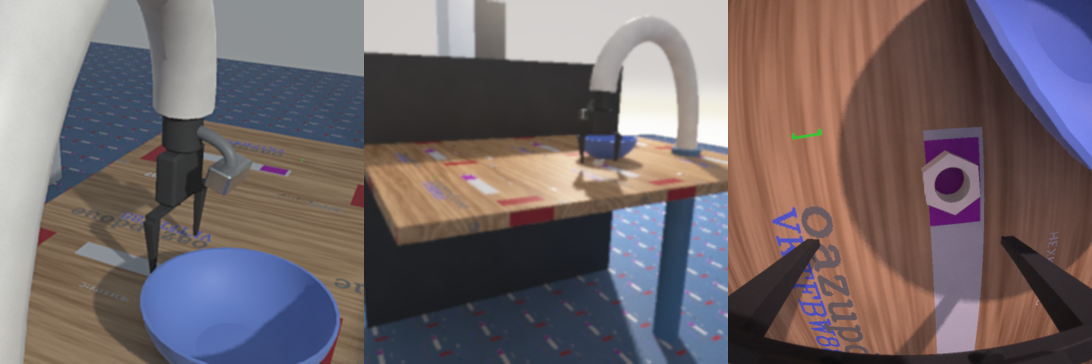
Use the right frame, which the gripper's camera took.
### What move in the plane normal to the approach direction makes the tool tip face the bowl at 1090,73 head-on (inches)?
4.2 to the right / 3.8 up

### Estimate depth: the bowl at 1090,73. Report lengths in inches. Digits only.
4.0

